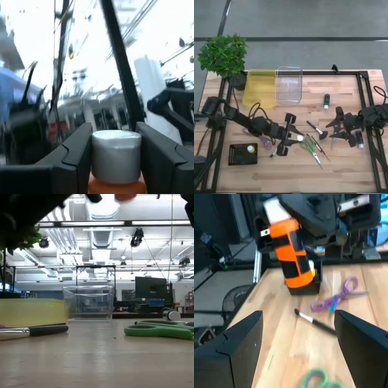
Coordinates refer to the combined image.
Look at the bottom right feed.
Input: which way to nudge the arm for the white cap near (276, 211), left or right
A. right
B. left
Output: B. left
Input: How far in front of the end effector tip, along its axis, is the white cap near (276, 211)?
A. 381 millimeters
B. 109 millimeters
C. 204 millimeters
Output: B. 109 millimeters
